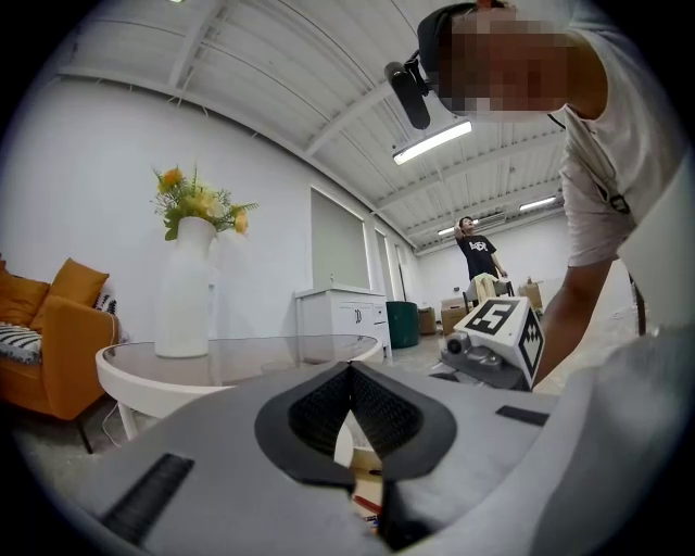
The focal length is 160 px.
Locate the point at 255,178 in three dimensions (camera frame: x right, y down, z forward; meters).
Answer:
(-1.026, -1.100, 1.506)

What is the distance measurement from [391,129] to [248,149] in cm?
195.9

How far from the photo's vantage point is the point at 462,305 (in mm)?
2869

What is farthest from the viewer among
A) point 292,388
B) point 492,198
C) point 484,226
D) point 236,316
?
point 484,226

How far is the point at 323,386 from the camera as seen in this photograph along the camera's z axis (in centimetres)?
7.7

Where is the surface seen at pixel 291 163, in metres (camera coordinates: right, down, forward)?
(-0.816, -1.643, 1.996)

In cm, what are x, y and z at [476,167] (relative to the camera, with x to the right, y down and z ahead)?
(232.1, -201.6, 220.1)

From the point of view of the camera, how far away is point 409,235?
15.037ft

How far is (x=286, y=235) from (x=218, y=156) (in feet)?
3.701

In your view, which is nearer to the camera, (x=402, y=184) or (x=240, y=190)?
(x=240, y=190)

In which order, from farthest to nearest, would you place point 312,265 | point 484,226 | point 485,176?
point 484,226
point 485,176
point 312,265

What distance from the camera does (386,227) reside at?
4.267 meters

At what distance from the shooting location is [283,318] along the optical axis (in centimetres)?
146.0

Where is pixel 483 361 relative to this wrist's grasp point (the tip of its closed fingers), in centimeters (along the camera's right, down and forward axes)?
(11.6, 2.3, 0.6)

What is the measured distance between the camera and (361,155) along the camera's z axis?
7.551ft

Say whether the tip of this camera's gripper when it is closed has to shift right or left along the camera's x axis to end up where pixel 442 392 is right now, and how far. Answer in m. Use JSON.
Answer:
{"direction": "right", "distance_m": 0.033}

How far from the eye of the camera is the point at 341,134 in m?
1.906

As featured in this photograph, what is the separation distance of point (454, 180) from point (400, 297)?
3002 mm

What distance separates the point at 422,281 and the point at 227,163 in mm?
5492

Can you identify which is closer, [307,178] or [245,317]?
[245,317]

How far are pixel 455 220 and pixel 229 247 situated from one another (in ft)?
16.346

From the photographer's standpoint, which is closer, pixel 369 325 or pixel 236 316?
pixel 236 316

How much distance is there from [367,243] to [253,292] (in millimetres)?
2525

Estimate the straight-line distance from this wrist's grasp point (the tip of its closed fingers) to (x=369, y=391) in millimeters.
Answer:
30

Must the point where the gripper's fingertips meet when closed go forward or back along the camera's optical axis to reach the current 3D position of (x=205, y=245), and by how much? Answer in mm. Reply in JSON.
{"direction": "forward", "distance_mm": 142}

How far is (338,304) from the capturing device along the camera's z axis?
4.486 feet

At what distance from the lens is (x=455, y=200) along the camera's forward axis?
135.83 inches
